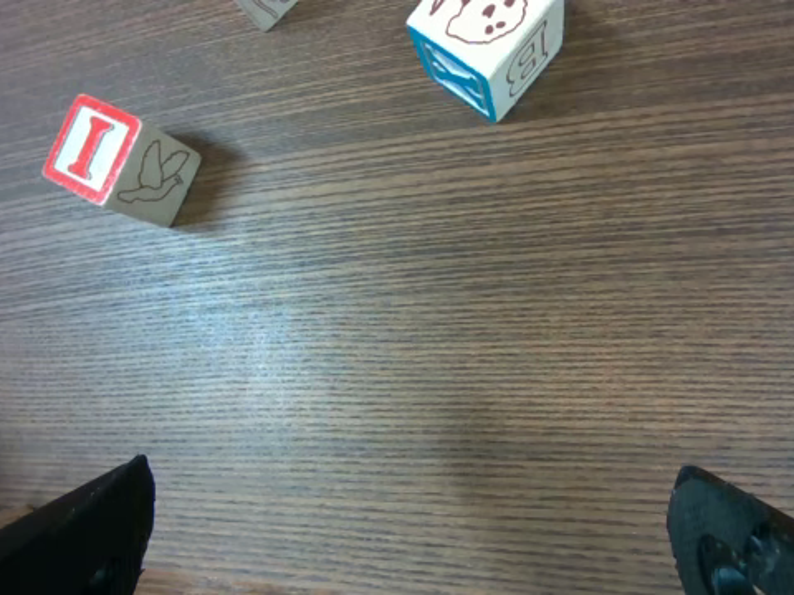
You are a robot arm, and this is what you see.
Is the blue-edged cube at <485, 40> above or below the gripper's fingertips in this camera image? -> above
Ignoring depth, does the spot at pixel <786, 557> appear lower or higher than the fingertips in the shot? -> lower
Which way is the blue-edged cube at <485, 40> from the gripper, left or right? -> right
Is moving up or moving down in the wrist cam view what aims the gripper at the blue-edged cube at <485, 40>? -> up
